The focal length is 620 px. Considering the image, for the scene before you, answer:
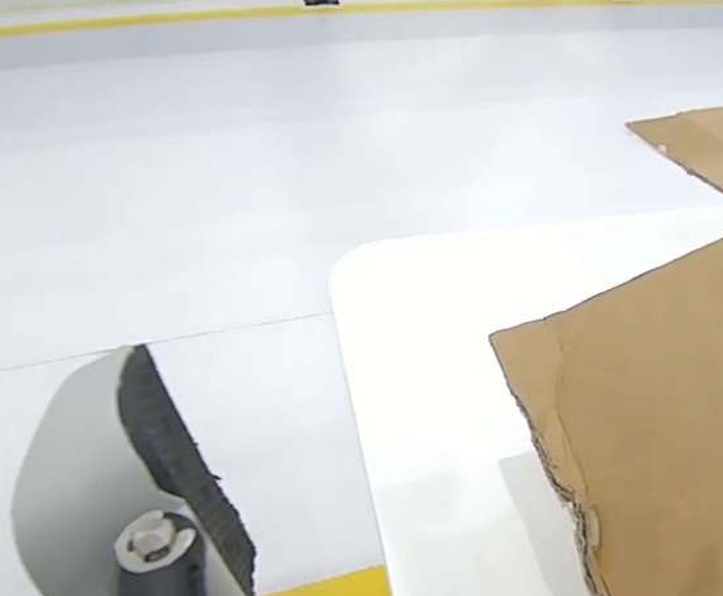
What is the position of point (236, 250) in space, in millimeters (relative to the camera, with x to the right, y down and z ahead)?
(-285, -107, 1554)

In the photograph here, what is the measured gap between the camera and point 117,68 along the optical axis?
228.1 centimetres

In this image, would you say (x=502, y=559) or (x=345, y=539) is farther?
(x=345, y=539)

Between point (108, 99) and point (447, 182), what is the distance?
3.627 feet

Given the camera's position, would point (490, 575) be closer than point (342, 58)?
Yes

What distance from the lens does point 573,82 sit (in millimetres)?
2194

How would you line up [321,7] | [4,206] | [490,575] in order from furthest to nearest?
[321,7] → [4,206] → [490,575]

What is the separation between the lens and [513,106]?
80.67 inches

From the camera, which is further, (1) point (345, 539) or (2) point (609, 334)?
(1) point (345, 539)

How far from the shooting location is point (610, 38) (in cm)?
249.5

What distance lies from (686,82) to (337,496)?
80.59 inches

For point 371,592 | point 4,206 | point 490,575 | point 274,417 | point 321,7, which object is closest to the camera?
point 490,575

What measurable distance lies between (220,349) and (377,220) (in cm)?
52.3

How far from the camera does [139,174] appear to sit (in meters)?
1.808

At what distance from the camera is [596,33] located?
2.530 meters

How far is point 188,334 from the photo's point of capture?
136.8 cm

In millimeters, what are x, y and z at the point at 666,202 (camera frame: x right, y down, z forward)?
(848, -278, 1650)

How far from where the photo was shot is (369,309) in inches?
16.86

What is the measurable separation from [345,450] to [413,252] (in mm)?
731

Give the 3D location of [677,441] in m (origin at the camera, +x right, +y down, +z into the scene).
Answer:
(0.107, 0.048, 0.193)

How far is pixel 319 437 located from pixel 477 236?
2.472 ft

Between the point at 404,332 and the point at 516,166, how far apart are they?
148.9 centimetres

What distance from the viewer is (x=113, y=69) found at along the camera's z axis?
2280mm
